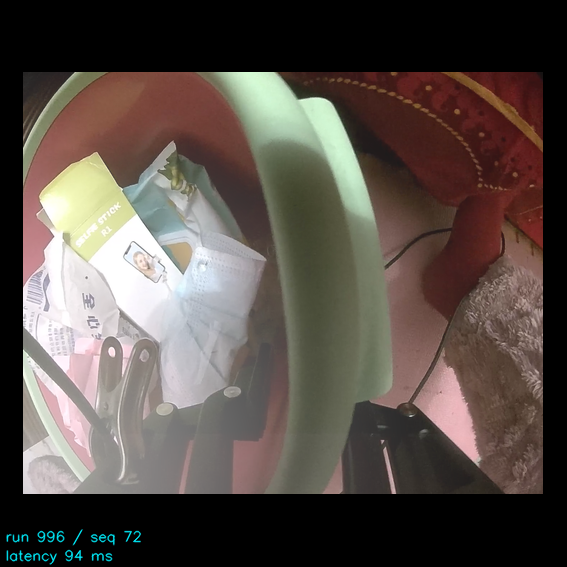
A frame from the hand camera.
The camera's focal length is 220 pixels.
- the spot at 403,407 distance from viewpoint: 7 centimeters.
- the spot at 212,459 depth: 5 centimeters.
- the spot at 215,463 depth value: 5 centimeters.
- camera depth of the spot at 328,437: 4 centimeters.
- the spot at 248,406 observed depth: 8 centimeters.
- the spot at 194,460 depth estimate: 5 centimeters.
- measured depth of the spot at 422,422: 6 centimeters.
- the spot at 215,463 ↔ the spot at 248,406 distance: 3 centimeters.
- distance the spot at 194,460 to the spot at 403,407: 8 centimeters.
